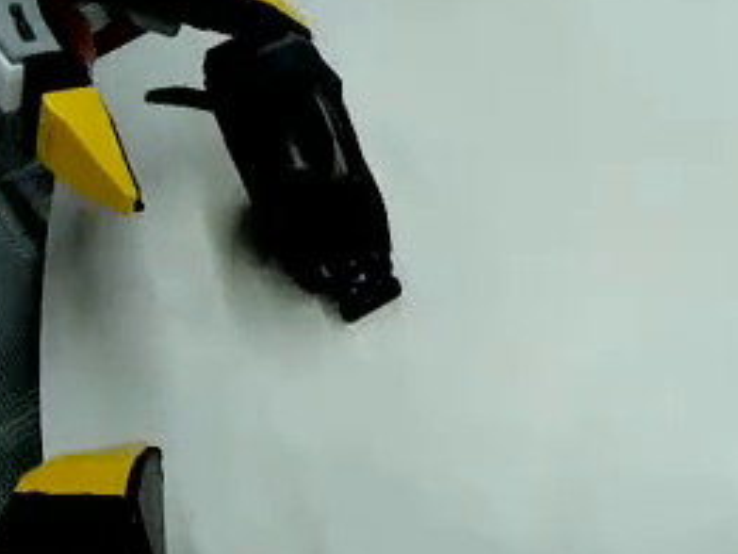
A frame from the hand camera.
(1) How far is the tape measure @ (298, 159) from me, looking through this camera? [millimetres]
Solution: 204 millimetres
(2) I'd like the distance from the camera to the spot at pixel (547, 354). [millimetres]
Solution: 188 millimetres
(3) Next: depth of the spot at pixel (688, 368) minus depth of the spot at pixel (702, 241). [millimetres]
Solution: -29 millimetres
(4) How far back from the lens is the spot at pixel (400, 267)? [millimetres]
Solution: 231 millimetres
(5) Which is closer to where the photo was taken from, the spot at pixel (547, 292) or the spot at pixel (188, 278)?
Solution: the spot at pixel (547, 292)
